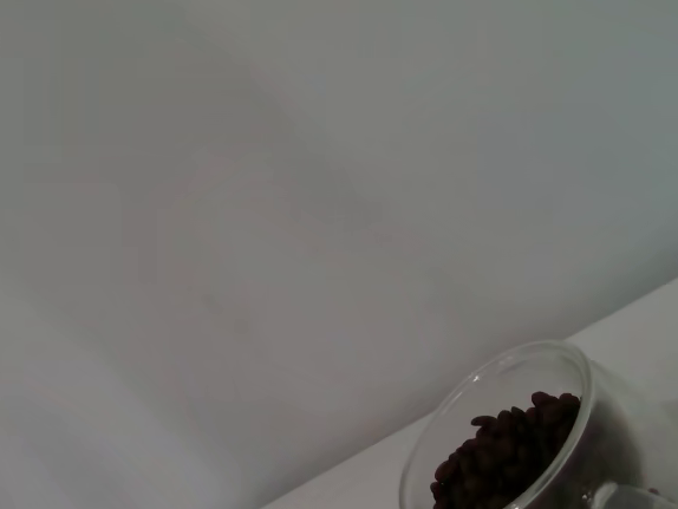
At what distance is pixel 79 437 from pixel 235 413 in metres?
0.137

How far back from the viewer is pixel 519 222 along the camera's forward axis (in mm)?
386

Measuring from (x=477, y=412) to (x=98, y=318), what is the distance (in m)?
0.299

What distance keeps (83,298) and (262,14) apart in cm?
22.8

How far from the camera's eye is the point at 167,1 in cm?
37.0

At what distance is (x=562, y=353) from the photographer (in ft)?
0.807

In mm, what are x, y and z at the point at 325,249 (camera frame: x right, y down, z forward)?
(-8, -3, 419)

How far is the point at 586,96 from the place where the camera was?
1.143 ft

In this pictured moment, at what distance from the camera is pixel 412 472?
10.36 inches

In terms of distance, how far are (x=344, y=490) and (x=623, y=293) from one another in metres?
0.207

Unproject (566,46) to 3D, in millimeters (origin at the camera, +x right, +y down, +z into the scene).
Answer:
(106, -97, 340)

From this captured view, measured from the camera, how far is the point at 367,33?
0.357 meters

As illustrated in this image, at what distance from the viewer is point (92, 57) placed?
1.285 feet

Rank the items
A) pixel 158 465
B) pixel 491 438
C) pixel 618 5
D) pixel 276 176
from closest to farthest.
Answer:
pixel 491 438 → pixel 618 5 → pixel 276 176 → pixel 158 465

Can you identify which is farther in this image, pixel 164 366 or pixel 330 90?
pixel 164 366

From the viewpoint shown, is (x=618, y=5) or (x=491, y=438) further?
(x=618, y=5)

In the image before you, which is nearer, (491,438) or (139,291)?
(491,438)

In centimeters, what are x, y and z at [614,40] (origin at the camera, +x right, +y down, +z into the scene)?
(12.7, -9.8, 33.4)

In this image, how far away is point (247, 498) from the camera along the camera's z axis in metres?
0.539

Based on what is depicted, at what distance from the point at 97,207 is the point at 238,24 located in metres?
0.148

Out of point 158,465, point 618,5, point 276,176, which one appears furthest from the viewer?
point 158,465

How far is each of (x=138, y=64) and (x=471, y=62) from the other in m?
0.176

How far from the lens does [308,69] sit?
14.60 inches
